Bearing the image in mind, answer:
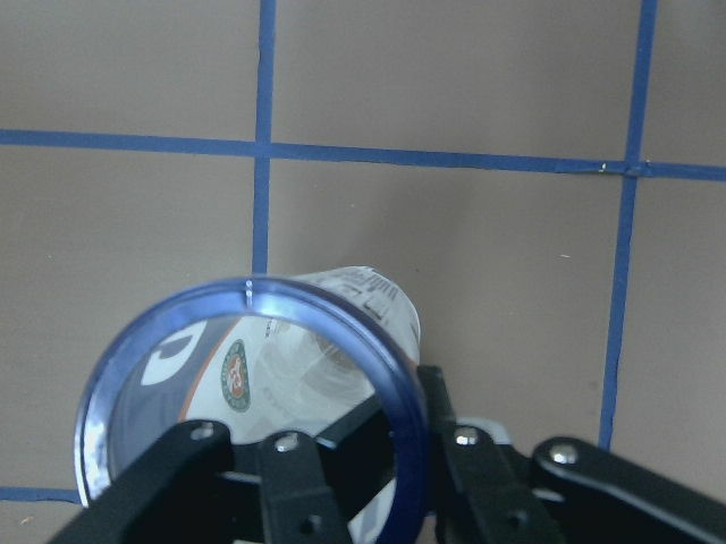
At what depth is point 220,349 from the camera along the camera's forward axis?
16.9 centimetres

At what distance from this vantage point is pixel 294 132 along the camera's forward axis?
0.34 m

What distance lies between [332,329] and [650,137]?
0.32m

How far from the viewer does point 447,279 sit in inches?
13.95

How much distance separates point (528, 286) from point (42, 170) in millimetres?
327

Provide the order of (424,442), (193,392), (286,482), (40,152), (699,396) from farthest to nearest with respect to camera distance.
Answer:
1. (699,396)
2. (40,152)
3. (193,392)
4. (424,442)
5. (286,482)

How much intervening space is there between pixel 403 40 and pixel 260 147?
0.379 ft

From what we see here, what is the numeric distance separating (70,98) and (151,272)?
123 mm

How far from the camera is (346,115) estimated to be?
1.131 feet

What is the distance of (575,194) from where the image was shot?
0.35 meters

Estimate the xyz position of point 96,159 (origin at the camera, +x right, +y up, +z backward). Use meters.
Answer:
(-0.178, 0.072, -0.343)

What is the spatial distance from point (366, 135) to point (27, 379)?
278 millimetres

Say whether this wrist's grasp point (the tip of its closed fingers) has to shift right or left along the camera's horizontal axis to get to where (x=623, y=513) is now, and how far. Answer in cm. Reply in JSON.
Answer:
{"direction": "right", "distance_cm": 3.4}

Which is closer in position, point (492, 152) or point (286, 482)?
point (286, 482)

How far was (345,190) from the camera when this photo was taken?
1.144ft

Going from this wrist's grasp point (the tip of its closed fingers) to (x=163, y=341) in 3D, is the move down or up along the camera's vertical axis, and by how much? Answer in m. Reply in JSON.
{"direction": "up", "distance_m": 0.020}

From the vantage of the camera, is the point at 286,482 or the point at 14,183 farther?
the point at 14,183

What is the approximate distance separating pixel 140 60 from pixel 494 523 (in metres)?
0.35

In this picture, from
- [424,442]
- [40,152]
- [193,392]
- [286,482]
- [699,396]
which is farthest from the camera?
[699,396]

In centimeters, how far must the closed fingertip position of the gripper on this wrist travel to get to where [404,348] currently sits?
10.6

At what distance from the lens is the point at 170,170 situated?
1.131 ft

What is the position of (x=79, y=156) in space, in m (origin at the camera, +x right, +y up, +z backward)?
(-0.189, 0.073, -0.343)

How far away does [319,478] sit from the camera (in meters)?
0.10

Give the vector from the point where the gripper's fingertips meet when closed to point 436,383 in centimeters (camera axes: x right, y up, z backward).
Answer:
(0.6, 0.8, 1.7)

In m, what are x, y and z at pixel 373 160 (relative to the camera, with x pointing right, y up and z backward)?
(0.001, 0.072, -0.347)

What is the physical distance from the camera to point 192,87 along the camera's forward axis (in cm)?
34.1

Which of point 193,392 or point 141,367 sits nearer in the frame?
point 141,367
